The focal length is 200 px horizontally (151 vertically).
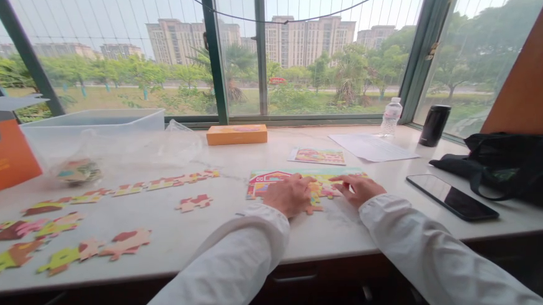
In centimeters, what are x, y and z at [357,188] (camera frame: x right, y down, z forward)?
(17.6, 9.5, 40.4)

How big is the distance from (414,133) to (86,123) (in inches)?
62.18

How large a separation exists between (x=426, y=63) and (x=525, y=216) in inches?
35.02

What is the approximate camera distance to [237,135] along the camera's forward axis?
75.4cm

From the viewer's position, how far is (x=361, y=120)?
101.2 centimetres

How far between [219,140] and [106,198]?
0.363 metres

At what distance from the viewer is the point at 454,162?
522 millimetres

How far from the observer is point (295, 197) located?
38.9 centimetres

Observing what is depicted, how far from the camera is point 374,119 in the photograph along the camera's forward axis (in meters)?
1.029

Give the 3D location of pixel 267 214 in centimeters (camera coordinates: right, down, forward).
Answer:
(-0.5, 13.0, 34.7)

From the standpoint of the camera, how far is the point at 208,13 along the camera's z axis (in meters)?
0.646

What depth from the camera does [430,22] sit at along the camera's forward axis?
2.296ft

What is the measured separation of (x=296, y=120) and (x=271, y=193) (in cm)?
69.5

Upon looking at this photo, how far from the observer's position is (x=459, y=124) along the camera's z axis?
30.17 inches

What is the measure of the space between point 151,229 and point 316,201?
0.312 meters

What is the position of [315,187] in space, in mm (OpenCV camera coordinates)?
(106, 109, 486)

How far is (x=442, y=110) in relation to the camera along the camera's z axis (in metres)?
0.645

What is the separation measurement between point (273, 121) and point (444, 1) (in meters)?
0.990
